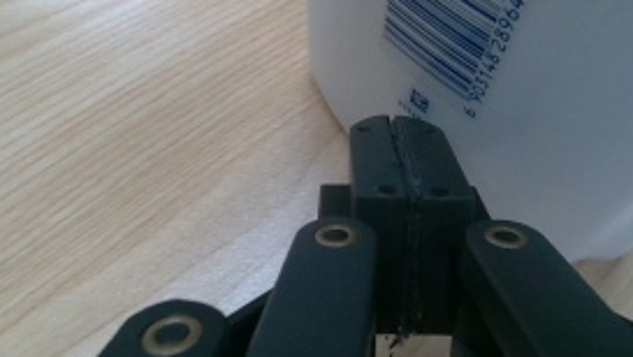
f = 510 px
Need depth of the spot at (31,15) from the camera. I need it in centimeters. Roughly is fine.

~16 centimeters

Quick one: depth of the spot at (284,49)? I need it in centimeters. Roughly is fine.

~15 centimeters

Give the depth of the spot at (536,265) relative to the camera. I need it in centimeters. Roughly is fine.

~7 centimeters

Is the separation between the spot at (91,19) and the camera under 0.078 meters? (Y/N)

N

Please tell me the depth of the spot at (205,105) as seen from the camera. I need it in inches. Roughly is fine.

~6 inches

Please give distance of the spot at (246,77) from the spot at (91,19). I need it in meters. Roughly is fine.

~0.06 meters

